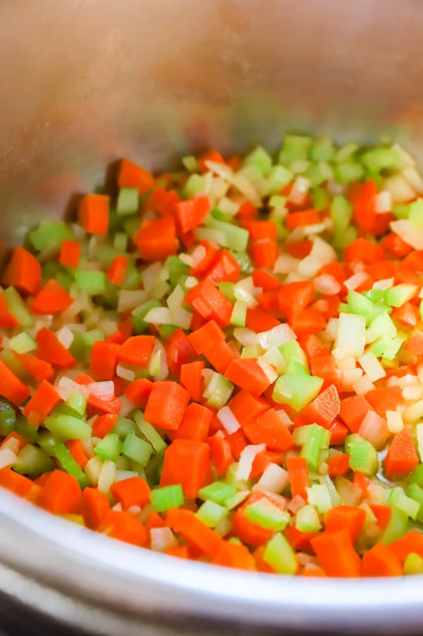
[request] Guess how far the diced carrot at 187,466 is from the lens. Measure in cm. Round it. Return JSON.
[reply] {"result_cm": 22}
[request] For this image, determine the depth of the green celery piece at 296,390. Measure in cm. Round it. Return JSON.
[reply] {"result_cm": 24}
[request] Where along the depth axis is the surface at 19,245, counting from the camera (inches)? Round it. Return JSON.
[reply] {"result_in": 10}
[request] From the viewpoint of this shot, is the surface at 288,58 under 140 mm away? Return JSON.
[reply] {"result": false}
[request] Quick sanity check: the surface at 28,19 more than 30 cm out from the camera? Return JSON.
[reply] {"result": false}
